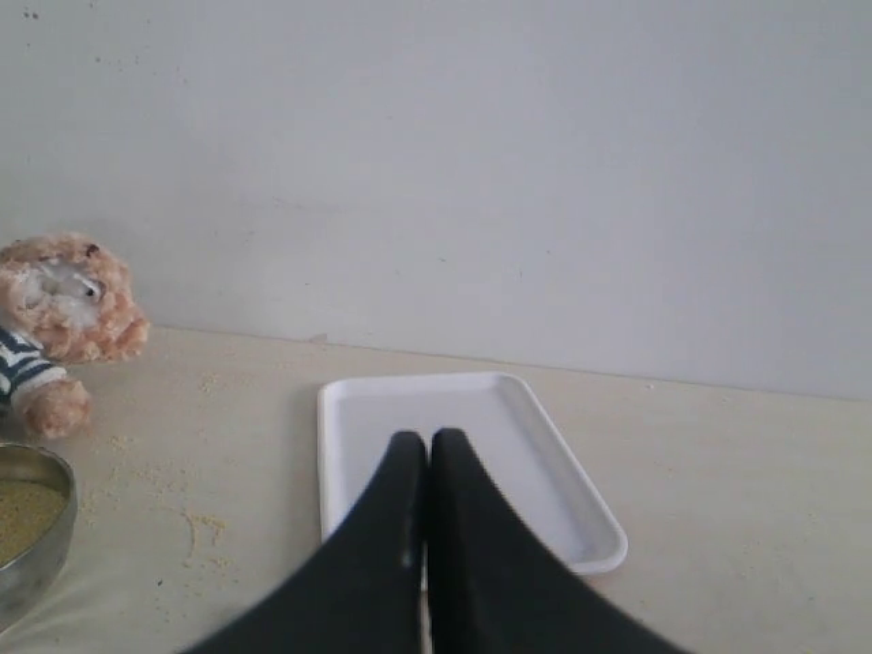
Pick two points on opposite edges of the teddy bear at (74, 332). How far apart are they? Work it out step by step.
Real span ~ 16.1 cm
Endpoints: (74, 233), (74, 432)
Span in the image = 432 - 233 = 199 px
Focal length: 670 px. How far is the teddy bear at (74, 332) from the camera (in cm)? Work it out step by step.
Depth = focal length * real span / span in the image = 670 * 16.1 / 199 = 54.2 cm
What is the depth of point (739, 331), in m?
0.658
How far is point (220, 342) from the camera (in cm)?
72.0
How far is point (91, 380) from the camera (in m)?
0.632
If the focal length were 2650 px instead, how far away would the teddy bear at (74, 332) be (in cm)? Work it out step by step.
Depth = focal length * real span / span in the image = 2650 * 16.1 / 199 = 214.4 cm
